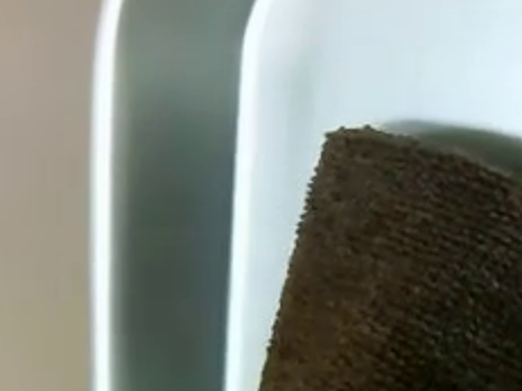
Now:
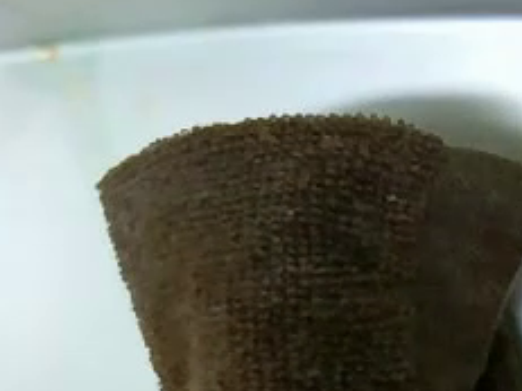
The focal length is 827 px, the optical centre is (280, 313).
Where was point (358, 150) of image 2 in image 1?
moved
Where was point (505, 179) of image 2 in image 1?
moved
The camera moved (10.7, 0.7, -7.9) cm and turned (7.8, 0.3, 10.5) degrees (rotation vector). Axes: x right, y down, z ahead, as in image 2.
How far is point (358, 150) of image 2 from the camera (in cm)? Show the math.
Match in image 1: it moved, so can't triangulate
Depth by eye ≈ 11.2 cm
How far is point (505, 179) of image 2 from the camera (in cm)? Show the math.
Match in image 1: it moved, so can't triangulate
Depth by eye ≈ 12.5 cm
